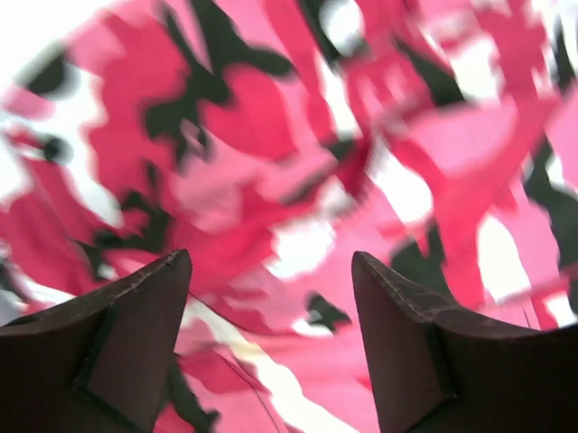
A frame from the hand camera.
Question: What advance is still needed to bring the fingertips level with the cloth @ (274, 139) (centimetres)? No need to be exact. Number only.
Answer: 11

